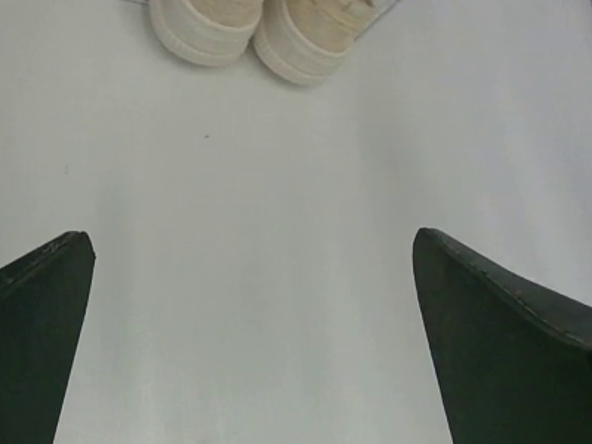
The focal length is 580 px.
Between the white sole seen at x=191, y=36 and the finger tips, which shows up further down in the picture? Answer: The finger tips.
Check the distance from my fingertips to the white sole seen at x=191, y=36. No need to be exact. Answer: 30 cm.
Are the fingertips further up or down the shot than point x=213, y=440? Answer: Up.
